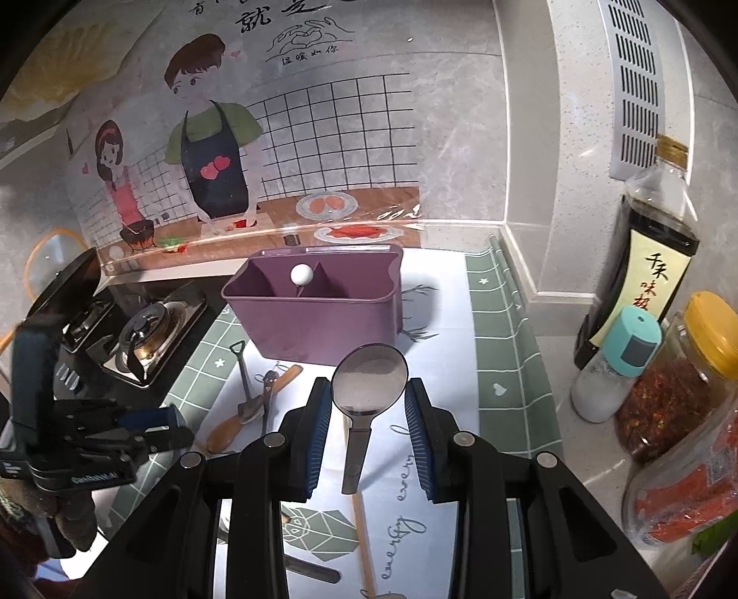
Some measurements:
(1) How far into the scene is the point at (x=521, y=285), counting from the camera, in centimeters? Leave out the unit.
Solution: 31.3
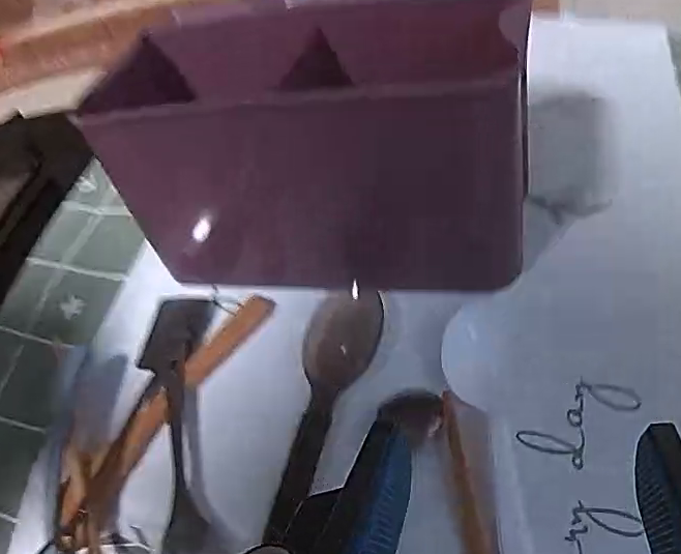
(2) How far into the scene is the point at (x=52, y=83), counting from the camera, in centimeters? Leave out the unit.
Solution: 58.7
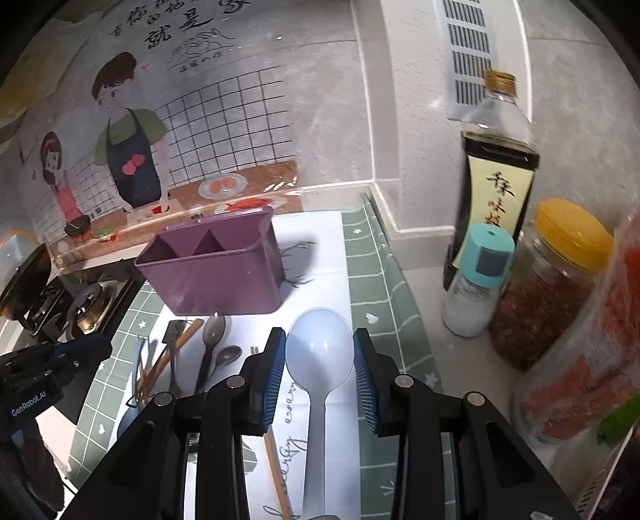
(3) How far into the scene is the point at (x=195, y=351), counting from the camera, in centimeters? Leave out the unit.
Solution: 27.5
